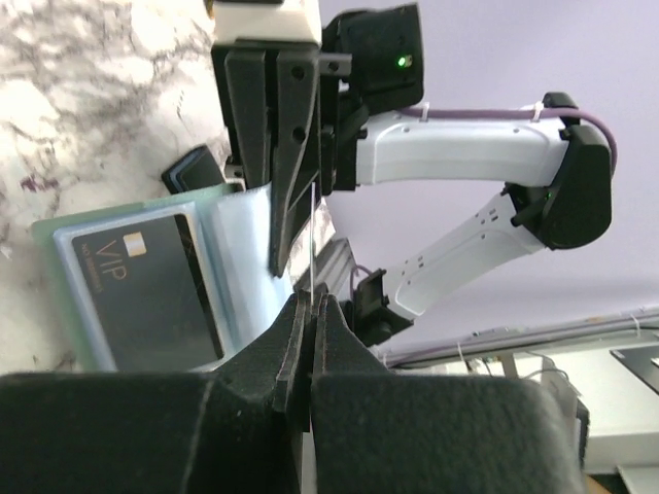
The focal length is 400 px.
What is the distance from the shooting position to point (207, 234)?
7.64 inches

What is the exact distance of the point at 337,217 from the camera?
0.860 m

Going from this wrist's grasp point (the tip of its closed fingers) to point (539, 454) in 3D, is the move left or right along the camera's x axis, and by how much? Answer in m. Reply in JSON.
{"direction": "right", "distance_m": 0.022}

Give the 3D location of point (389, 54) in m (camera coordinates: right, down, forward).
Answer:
(0.042, -0.145, 0.294)

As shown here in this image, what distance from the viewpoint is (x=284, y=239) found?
0.236 m

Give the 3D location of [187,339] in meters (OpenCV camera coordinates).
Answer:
(-0.073, 0.044, 0.203)

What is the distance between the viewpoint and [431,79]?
72.2 centimetres

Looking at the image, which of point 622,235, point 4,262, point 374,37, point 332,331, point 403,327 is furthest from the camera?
point 622,235

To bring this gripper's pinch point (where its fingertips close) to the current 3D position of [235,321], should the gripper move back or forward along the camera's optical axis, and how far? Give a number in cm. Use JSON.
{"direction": "forward", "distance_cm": 6.3}

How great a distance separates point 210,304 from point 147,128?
0.766 ft

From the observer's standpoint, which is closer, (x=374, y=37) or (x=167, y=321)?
(x=167, y=321)

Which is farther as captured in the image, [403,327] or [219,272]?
[403,327]

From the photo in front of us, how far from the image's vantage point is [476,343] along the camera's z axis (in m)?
0.854

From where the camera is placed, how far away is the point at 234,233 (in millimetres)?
200

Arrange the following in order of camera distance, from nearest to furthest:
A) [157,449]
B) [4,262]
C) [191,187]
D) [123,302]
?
1. [157,449]
2. [123,302]
3. [4,262]
4. [191,187]

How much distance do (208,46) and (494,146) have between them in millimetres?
374

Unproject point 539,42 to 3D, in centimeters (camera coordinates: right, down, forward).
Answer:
(34.3, -34.9, 66.4)

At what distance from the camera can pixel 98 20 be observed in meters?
0.333

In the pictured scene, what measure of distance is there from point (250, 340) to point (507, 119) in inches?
11.49

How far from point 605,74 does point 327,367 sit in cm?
80.1

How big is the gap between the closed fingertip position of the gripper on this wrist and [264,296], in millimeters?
78

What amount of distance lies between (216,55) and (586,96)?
68.9 cm

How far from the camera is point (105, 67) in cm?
32.9

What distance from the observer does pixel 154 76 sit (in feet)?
1.273

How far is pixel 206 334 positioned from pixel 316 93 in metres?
0.147

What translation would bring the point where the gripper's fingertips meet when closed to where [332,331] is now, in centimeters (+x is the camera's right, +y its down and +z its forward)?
(0.7, 0.1, -4.8)

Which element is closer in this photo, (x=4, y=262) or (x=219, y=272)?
(x=219, y=272)
